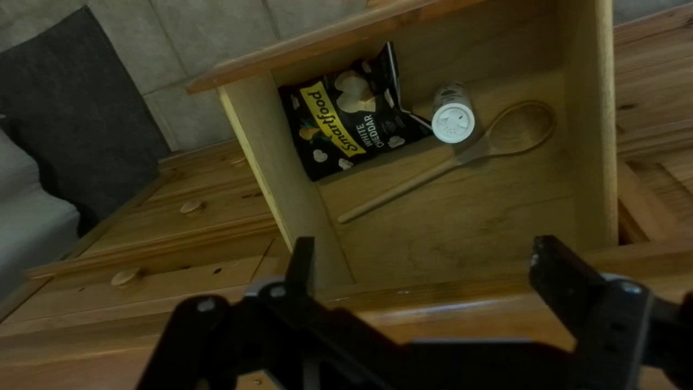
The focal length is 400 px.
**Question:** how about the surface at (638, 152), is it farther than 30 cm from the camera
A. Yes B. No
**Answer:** A

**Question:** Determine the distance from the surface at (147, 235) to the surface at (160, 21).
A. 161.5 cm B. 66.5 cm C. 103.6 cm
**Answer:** B

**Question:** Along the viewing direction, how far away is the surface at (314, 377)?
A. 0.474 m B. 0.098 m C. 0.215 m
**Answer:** B

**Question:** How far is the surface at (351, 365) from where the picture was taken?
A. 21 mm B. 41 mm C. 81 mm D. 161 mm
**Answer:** C

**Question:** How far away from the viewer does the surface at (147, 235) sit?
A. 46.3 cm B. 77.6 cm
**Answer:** B

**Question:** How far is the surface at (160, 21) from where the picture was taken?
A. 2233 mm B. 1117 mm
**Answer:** B

